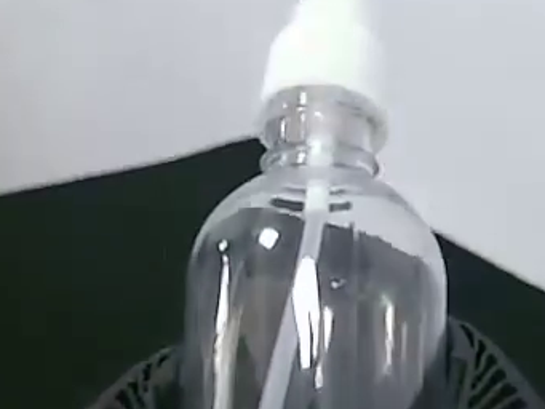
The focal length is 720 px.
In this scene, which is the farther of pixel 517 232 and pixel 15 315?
pixel 517 232

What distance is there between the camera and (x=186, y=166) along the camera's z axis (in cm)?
45.6

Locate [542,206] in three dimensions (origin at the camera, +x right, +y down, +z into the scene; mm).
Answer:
(163, 1, 427)

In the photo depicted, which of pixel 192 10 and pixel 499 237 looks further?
pixel 192 10

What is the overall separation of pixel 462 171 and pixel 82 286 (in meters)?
0.251

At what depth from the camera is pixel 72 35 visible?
83.0 cm

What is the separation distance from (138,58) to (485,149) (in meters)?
0.409

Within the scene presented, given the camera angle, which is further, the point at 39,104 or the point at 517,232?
the point at 39,104

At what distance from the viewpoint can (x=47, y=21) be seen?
86.2 centimetres

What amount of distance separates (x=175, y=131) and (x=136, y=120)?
0.071m

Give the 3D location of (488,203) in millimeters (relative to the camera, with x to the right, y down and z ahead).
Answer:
(139, -1, 459)

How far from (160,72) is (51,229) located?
1.165 ft

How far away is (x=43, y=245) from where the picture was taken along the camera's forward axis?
1.244 feet

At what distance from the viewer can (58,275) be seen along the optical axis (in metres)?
0.358

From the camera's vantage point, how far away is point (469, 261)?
0.401 metres

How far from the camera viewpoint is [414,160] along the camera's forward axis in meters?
0.500

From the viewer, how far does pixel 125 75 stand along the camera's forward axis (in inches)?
30.37
